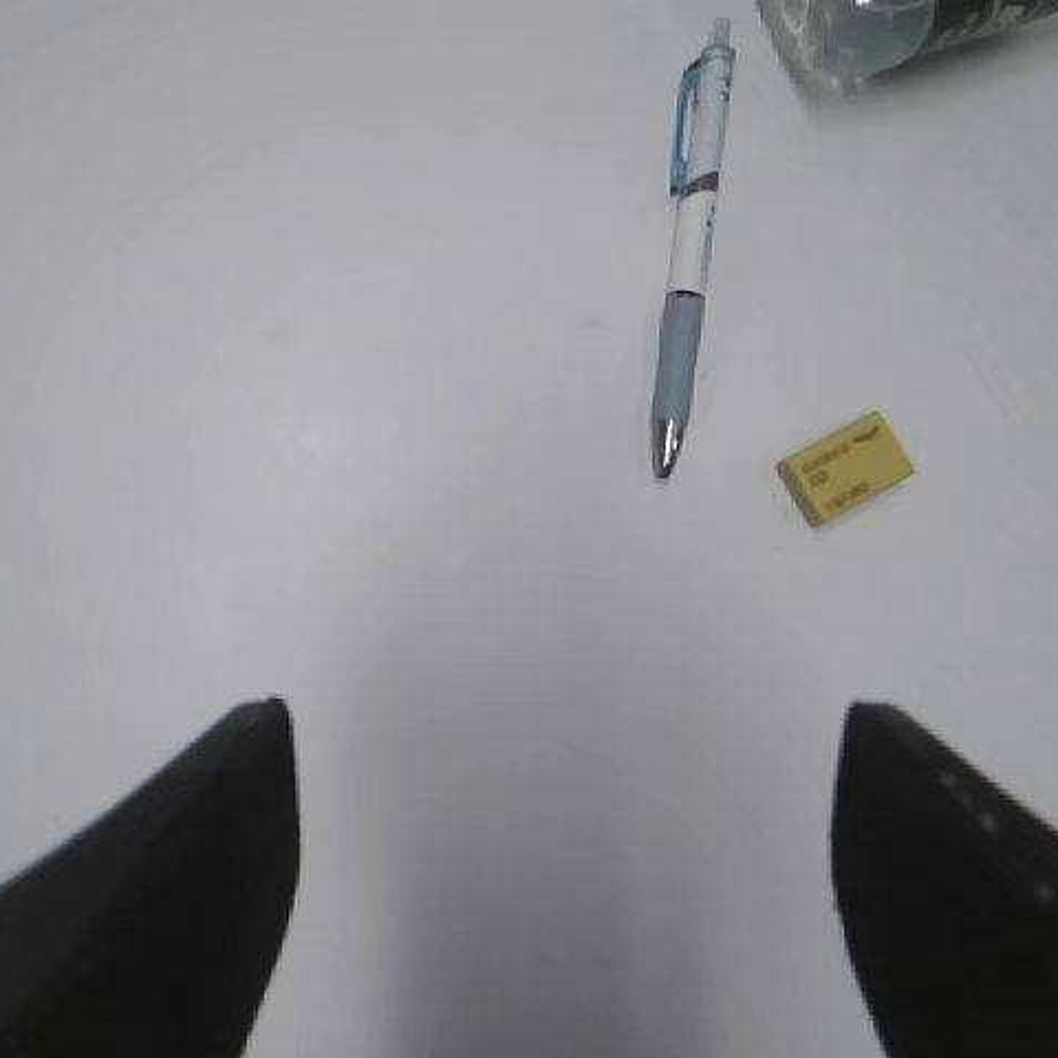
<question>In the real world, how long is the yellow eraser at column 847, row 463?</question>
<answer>3.5 centimetres</answer>
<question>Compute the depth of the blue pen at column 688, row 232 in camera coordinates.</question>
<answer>31.6 centimetres</answer>
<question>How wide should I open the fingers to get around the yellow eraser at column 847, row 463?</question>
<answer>2.1 centimetres</answer>
